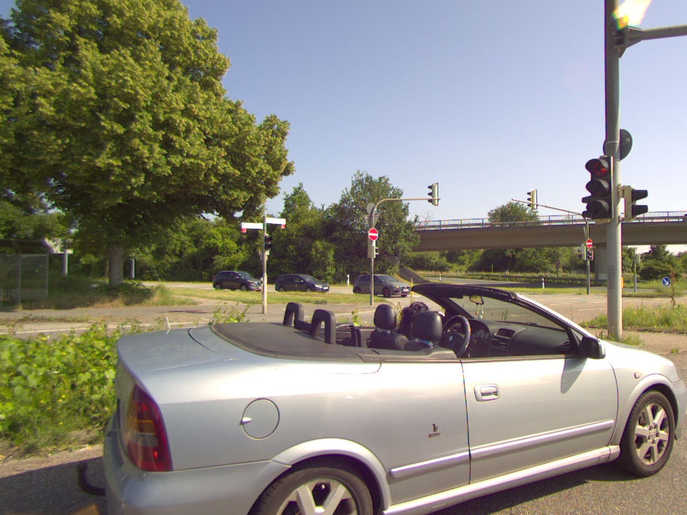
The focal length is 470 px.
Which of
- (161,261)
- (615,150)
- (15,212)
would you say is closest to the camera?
(615,150)

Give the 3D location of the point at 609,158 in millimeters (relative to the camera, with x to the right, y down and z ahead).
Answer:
(4991, -1795, 8327)

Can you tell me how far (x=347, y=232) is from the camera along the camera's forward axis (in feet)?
161

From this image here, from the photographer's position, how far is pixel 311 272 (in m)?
48.9

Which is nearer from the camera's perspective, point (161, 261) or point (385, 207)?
point (385, 207)

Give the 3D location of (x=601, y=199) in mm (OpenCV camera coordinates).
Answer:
(4745, -1032, 8183)

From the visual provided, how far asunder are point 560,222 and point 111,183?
46165 millimetres

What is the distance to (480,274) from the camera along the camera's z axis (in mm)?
71004

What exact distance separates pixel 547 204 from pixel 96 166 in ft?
81.2

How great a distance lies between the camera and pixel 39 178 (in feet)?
61.5

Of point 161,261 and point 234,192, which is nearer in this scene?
point 234,192

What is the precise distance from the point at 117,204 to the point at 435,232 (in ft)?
135

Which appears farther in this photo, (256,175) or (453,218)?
(453,218)

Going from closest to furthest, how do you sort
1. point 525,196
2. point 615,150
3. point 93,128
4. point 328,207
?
point 615,150
point 93,128
point 525,196
point 328,207

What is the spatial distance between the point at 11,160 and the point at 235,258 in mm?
34372

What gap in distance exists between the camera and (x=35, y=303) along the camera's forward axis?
1921cm

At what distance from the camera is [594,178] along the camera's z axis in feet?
27.1

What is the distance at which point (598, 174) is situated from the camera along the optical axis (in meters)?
8.30

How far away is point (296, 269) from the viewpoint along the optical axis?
50415mm

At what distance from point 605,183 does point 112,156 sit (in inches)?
612

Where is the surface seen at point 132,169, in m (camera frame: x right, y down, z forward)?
(-7.45, -3.01, 17.31)

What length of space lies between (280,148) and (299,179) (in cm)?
3458

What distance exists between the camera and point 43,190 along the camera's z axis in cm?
1876
